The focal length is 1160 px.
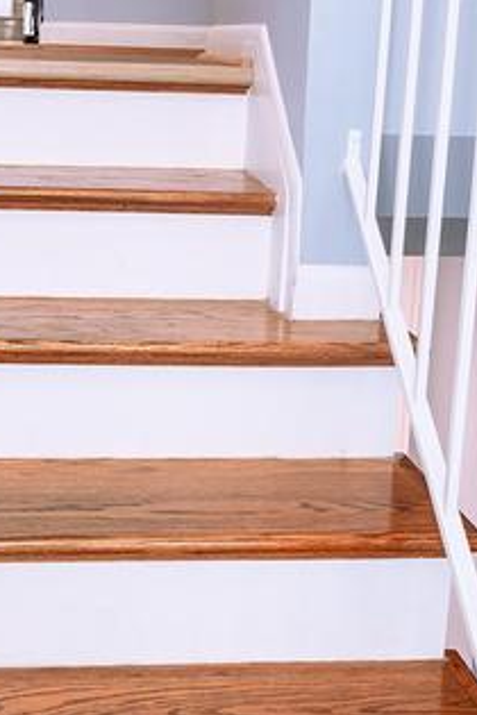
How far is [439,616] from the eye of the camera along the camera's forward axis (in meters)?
1.68

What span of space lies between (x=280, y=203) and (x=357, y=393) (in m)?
0.38

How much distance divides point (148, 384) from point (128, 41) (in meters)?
2.28

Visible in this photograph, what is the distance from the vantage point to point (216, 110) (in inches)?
90.5

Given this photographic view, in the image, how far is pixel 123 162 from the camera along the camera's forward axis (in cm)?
230

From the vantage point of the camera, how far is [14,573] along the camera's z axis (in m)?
1.52

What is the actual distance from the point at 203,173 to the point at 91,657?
1030 mm

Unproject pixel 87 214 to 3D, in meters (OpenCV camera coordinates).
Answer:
(-0.26, -0.25, 2.00)

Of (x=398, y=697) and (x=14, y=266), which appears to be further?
(x=14, y=266)

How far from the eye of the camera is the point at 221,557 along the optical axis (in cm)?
156

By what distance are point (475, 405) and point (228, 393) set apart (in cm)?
254

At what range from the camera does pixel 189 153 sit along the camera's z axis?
233 centimetres

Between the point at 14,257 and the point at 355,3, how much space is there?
72cm

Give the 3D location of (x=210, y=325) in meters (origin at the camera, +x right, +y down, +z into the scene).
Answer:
(-0.05, -0.05, 1.91)

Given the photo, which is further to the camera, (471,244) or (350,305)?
(350,305)

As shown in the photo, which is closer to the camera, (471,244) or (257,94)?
(471,244)

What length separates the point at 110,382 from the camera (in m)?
1.77

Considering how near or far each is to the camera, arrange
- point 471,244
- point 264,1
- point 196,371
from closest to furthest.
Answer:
point 471,244, point 196,371, point 264,1

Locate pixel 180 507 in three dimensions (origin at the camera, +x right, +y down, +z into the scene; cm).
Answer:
(-8, 21, 165)

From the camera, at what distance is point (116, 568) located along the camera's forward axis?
5.07 ft

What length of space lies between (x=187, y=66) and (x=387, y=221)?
0.52 meters

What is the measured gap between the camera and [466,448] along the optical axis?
444 cm

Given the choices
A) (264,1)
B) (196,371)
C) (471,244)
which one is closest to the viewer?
(471,244)
